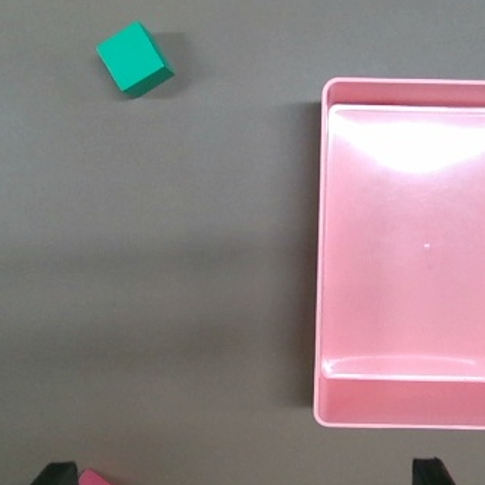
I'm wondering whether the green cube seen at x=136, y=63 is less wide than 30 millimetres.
no
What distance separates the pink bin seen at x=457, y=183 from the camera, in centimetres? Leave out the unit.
59.2
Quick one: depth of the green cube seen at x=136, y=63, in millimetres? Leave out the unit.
537
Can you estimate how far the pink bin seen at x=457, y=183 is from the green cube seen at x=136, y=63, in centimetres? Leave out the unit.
34.4
